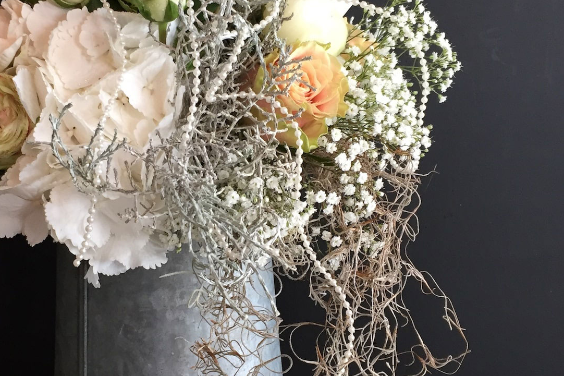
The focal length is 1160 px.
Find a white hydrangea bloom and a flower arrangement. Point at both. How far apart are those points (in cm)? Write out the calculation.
White hydrangea bloom: pixel (78, 107), depth ≈ 69.1 cm
Flower arrangement: pixel (183, 114), depth ≈ 70.6 cm
Difference in the image plane ≈ 6.3 cm
Depth difference = 70.6 − 69.1 = 1.5 cm
Distance = √(difference in the image plane² + depth difference²) = √(6.3² + 1.5²) = 6.5 cm
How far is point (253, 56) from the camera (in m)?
0.724
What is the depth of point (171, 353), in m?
0.773
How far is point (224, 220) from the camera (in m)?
0.710
